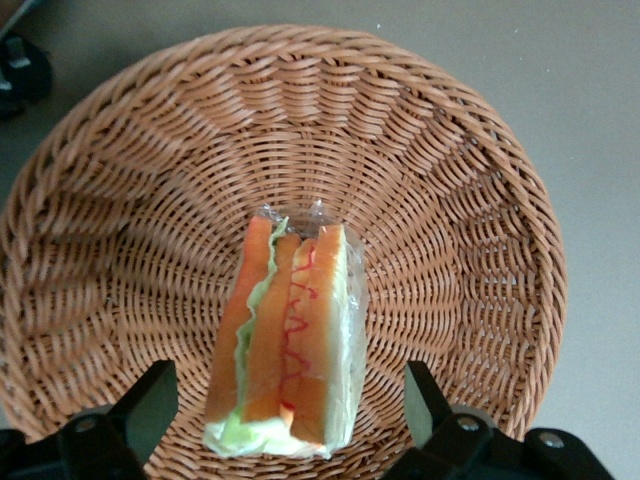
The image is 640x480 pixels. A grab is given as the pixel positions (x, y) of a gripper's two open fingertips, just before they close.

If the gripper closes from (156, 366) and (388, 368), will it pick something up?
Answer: Yes

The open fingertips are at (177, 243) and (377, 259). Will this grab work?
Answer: No

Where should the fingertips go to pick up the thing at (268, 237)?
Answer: [[155, 372], [390, 357]]

